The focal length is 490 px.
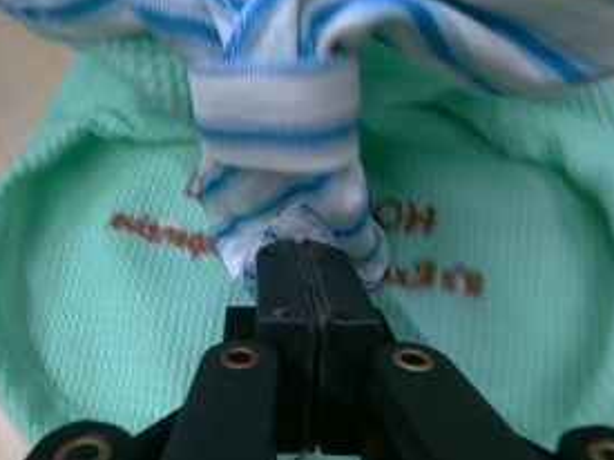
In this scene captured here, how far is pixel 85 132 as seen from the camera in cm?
14.4

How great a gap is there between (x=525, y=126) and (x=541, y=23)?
0.079 meters

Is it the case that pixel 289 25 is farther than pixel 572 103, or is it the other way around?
pixel 572 103

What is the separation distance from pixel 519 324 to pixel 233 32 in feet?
0.313

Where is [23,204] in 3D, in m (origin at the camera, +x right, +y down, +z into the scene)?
(-0.085, -0.008, 0.136)

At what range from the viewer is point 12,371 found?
0.384 ft

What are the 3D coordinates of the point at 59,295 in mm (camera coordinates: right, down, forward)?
(-69, 18, 127)

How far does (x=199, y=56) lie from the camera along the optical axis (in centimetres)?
7.4

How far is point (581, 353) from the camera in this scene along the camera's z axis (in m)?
0.120

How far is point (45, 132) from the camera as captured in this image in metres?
0.148

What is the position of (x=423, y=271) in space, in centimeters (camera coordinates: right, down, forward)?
(2.9, 1.1, 12.9)

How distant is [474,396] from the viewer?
62 mm

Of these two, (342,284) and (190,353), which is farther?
(190,353)

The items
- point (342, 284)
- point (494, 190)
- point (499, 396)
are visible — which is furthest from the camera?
point (494, 190)

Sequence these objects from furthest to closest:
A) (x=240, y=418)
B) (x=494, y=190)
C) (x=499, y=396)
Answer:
(x=494, y=190) > (x=499, y=396) > (x=240, y=418)

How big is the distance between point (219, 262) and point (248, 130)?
60mm

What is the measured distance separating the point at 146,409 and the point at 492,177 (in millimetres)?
110

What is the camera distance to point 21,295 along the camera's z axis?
4.98 inches

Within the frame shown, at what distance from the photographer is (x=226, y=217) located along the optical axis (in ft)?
0.313

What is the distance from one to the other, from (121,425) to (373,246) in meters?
0.074

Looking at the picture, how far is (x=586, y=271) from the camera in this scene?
12.9 centimetres

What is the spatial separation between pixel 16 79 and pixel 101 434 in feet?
0.506

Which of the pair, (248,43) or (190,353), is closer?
(248,43)
